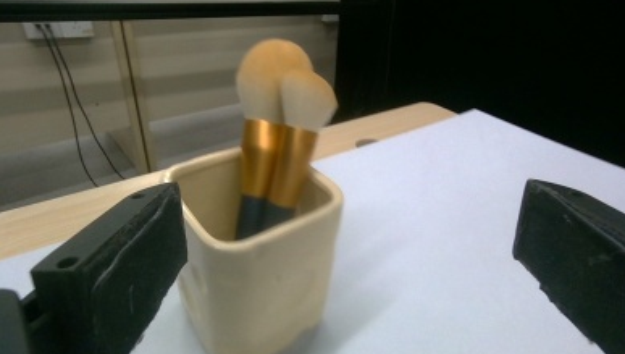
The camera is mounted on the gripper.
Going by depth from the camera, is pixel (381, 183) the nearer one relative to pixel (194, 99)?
yes

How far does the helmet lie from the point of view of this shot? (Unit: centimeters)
not in this picture

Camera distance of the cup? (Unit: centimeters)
15.8

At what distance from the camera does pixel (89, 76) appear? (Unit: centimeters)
114.8

